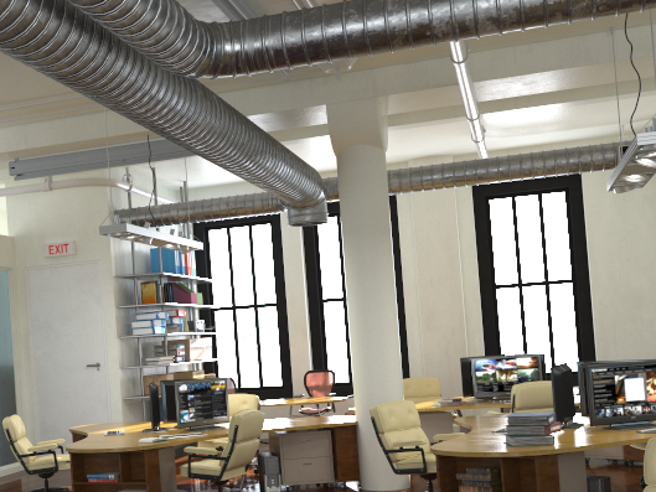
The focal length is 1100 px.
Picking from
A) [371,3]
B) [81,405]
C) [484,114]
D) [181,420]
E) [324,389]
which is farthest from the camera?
[324,389]

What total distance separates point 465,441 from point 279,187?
3968 mm

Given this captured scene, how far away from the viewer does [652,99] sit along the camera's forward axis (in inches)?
621

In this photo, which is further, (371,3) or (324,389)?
(324,389)

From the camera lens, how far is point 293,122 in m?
12.9

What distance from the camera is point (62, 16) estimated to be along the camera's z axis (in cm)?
588

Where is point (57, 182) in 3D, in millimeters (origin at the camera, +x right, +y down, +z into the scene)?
(-3726, -920, 15170)

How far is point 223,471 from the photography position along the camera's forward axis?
1050 centimetres

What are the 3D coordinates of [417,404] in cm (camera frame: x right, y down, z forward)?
(110, 203, 1463)

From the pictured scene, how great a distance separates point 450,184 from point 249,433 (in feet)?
17.4

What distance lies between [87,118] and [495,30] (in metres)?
6.74

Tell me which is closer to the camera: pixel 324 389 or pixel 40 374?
pixel 40 374

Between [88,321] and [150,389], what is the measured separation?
418 centimetres

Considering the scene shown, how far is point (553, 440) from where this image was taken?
897 cm

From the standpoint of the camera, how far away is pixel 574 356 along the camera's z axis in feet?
85.8

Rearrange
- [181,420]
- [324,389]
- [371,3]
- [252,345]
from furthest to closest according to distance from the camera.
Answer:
[252,345], [324,389], [181,420], [371,3]

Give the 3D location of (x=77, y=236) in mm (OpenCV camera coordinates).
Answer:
(-3612, -175, 15906)

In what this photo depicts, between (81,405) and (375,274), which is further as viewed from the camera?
(81,405)

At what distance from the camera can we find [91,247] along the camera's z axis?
15859 mm

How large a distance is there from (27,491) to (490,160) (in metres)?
7.07

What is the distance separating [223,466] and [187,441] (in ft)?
1.94

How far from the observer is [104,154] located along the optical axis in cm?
1302

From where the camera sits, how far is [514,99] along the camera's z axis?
573 inches
